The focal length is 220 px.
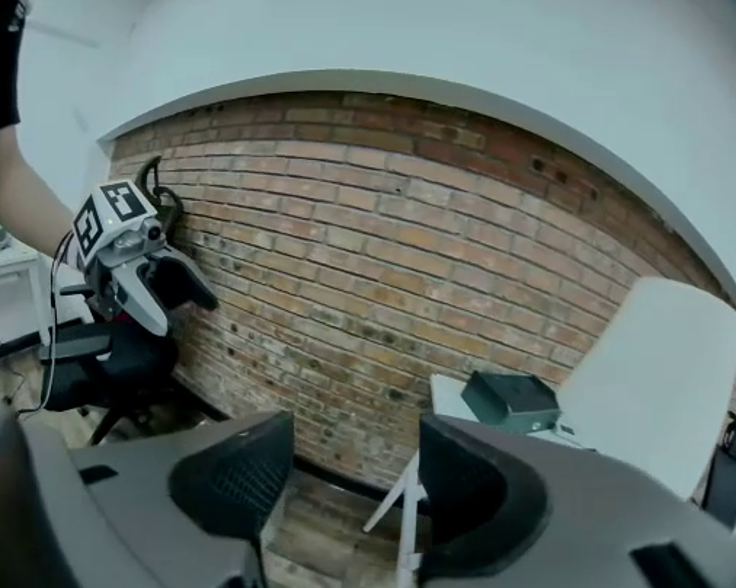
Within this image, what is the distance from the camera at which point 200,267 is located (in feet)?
2.496

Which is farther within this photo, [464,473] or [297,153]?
[297,153]

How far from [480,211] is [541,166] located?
22.6 cm

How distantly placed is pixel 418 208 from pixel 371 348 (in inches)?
16.57

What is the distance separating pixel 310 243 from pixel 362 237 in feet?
0.530

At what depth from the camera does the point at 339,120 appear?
21.95 inches

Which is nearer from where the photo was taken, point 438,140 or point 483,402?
point 483,402

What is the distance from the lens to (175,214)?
56.0 cm

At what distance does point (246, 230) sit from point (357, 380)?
24.77 inches

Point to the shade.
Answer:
(652, 373)

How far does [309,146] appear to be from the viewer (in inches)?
23.26

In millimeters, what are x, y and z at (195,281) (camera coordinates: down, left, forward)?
(-19, 231, 251)

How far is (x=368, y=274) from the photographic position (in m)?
0.620

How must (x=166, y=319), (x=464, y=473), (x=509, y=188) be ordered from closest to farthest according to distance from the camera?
(x=464, y=473) < (x=166, y=319) < (x=509, y=188)

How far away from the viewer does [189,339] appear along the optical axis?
85.6cm

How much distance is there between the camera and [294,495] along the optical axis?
2.342 feet

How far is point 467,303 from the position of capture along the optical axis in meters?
0.575

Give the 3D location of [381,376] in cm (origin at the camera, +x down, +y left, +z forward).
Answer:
(25.9, -4.5, 66.7)
